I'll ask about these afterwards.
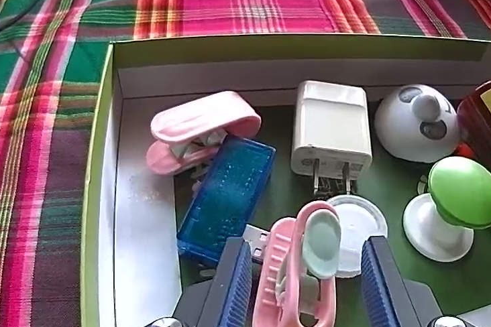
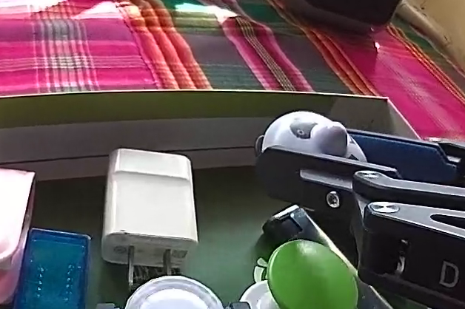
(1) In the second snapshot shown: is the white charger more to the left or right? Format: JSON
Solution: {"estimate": "left"}
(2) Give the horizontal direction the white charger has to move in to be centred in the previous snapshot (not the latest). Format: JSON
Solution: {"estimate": "left"}
